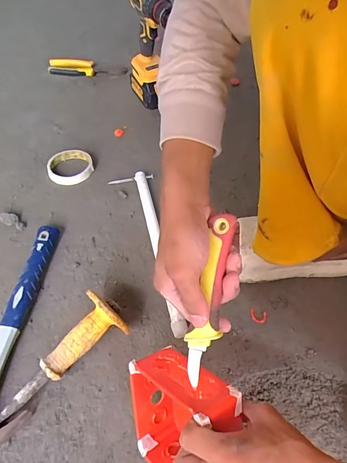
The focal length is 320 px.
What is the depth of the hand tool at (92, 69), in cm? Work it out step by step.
Edges: (47, 67), (128, 69)
True size across the view ≈ 22.1 cm
Size in the image = √((128 − 47)² + (69 − 67)²) = 81 px
Depth = focal length × true size / size in the image = 320 × 22.1 / 81 = 87.3 cm
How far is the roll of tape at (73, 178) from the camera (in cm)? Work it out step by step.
Edges: (46, 168), (94, 168)
True size across the view ≈ 10.0 cm
Size in the image = 94 − 46 = 48 px
Depth = focal length × true size / size in the image = 320 × 10.0 / 48 = 66.7 cm
